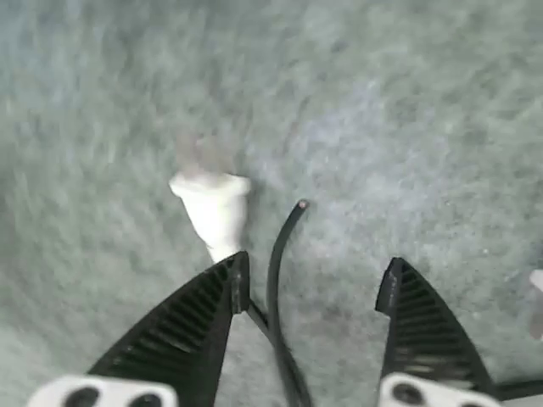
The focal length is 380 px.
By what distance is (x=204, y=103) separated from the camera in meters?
0.121

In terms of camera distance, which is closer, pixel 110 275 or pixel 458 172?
pixel 458 172

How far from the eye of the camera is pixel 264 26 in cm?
10.8

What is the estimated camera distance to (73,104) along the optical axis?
0.131m

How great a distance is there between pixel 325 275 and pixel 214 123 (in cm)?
6.8

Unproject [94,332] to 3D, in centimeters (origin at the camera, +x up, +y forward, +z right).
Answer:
(-6.3, 18.6, -9.0)

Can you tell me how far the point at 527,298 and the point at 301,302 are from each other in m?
0.079

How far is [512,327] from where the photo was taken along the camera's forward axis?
13.8 cm

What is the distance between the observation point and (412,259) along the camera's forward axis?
133 millimetres

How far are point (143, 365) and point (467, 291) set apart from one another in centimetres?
10.9

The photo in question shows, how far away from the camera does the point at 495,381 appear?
0.496 ft

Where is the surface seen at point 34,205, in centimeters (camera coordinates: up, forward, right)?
(-0.1, 15.6, -10.0)

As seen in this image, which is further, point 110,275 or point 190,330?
point 110,275

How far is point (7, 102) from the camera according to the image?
13.6 centimetres

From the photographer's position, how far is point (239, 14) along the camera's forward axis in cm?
10.7

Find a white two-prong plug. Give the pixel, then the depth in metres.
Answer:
(213,216), 0.134 metres

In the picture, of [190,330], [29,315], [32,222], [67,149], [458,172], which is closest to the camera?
[190,330]

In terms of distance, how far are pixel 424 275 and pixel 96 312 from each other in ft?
0.478
